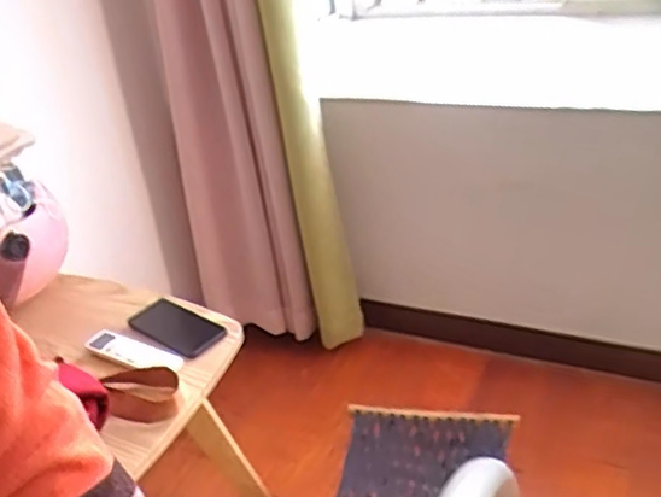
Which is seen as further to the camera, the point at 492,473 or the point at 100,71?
the point at 100,71

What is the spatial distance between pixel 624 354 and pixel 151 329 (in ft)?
4.301

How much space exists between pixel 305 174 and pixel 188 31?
1.416 feet

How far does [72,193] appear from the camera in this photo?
1.771 meters

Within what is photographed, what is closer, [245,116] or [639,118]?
[639,118]

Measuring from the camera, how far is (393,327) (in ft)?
7.193

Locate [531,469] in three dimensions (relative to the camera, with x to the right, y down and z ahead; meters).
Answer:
(0.468, 0.515, 1.596)

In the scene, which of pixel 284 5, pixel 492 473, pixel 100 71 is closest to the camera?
pixel 492 473

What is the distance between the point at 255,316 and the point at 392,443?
0.911m

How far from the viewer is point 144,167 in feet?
5.876

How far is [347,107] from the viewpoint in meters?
1.801

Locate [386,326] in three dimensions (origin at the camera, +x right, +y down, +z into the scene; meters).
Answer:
(0.183, 0.254, 2.237)

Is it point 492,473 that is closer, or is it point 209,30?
point 492,473

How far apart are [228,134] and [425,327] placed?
35.39 inches

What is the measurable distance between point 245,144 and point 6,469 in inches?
57.23

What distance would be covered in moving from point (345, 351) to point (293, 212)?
1.840ft

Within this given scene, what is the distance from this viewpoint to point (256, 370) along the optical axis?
2106mm

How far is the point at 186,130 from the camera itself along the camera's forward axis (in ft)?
5.647

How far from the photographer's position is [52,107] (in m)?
1.683

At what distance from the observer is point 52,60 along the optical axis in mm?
1616

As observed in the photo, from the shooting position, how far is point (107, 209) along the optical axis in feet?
5.930

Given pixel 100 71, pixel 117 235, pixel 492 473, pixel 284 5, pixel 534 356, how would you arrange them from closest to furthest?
pixel 492 473 < pixel 284 5 < pixel 100 71 < pixel 117 235 < pixel 534 356

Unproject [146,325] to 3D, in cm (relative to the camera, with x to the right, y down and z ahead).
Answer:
(-31.1, 12.9, 115.7)
